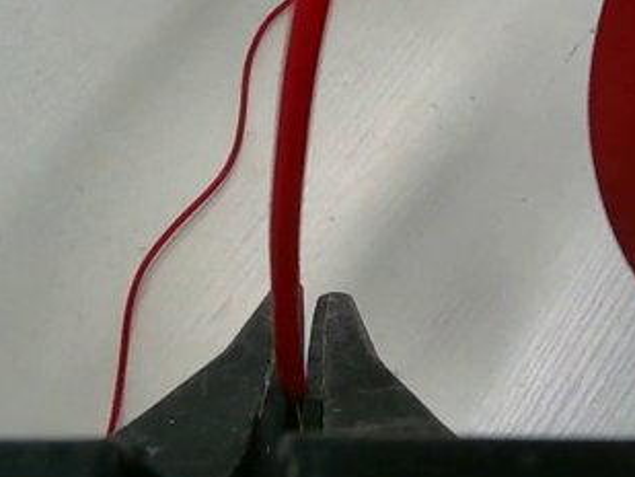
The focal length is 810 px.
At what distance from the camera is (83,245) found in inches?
13.86

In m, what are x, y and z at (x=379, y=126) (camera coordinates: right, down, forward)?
(0.028, -0.051, 0.365)

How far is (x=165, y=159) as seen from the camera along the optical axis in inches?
14.18

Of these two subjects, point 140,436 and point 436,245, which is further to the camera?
point 436,245

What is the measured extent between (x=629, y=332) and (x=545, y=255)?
4.9 centimetres

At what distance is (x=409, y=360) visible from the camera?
0.344m

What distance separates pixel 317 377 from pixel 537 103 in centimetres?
29.3

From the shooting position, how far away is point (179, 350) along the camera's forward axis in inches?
13.54

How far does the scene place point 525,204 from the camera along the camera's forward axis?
35.8 cm

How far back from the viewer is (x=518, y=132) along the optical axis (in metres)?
0.365

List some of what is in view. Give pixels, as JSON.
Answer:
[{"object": "cable", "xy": [299, 112]}]

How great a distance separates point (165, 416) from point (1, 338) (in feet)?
0.918

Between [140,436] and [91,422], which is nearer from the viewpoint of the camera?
[140,436]

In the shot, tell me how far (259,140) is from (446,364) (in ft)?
0.420

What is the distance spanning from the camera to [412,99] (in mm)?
368

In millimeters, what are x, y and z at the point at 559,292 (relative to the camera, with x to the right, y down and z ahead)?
(106, 24, 351)

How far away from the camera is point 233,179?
14.14 inches

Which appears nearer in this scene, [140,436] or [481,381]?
[140,436]
